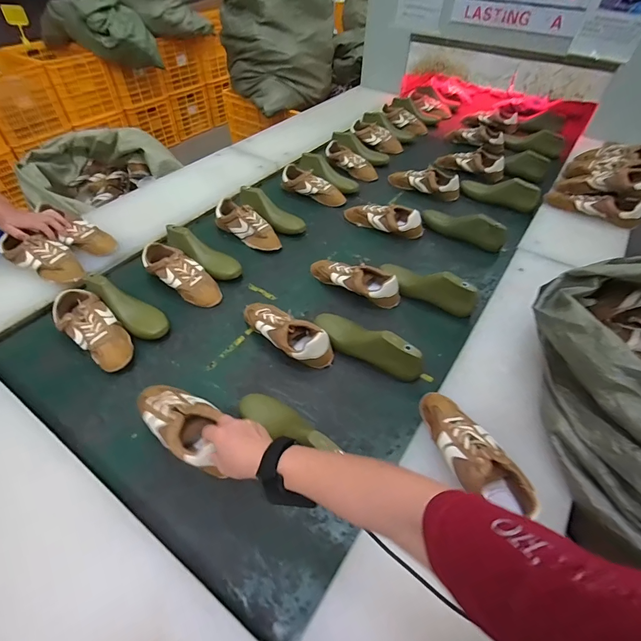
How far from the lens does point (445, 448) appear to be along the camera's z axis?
564 mm

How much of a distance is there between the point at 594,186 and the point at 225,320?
1.128 metres

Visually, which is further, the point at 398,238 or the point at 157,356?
the point at 398,238

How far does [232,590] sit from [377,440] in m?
0.322

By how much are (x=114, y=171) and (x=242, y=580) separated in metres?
1.743

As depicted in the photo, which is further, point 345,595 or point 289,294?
point 289,294

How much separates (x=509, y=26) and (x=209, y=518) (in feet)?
6.562

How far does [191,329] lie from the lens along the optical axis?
836mm

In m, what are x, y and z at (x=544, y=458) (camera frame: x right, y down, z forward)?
(0.360, 0.222, 0.581)

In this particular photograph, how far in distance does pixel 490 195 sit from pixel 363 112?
0.712 m

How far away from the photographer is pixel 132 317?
800 millimetres

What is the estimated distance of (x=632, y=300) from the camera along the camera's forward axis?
703 millimetres

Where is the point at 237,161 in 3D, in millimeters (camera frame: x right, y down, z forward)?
(-299, -575, 1304)

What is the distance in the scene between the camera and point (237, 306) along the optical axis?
885 millimetres

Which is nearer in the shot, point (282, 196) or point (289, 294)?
point (289, 294)

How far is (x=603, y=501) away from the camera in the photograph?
518mm

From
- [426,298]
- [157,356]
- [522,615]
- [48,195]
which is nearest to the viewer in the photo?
[522,615]

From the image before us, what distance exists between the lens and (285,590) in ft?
1.692

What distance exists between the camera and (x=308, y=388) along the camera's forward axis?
72.8 cm

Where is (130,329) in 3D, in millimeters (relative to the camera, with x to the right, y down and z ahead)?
(-418, 19, 796)

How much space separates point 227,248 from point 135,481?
65.0 cm

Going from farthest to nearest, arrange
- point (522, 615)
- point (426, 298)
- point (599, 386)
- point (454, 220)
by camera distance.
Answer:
1. point (454, 220)
2. point (426, 298)
3. point (599, 386)
4. point (522, 615)

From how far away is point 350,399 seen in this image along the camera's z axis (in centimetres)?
72.8
